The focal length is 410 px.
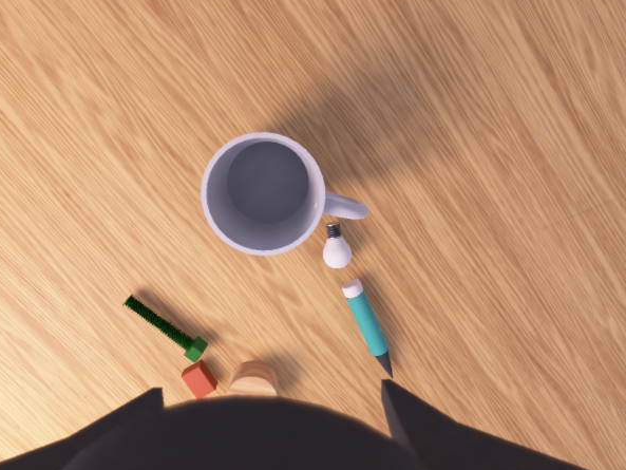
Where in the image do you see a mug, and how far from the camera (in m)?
(268, 194), 0.329 m

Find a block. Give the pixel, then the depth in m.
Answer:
[200, 379], 0.347 m

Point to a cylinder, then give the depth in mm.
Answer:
[253,379], 337 mm

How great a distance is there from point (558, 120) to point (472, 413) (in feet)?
0.908

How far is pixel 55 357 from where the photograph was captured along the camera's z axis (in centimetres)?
34.7

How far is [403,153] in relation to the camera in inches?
13.21

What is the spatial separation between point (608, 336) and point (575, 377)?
50 millimetres

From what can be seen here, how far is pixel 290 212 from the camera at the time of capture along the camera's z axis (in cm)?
33.4

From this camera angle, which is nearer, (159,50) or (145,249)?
(159,50)

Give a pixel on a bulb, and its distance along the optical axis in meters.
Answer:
(336, 247), 0.325 meters

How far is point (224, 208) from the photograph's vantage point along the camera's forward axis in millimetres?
284

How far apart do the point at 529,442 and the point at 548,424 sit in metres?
0.026

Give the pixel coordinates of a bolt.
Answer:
(169, 330)

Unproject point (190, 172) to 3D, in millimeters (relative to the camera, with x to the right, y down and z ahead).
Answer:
(-98, -50, 325)

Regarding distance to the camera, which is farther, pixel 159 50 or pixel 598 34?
pixel 598 34

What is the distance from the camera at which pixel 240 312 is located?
0.352 metres

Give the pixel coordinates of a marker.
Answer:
[367,322]

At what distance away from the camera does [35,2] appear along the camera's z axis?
29.2cm

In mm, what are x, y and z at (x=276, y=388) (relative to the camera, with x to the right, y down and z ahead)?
(-31, 129, 345)

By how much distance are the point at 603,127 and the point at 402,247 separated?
0.652ft

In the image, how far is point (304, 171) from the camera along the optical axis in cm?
32.8

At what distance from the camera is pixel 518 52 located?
1.071 feet
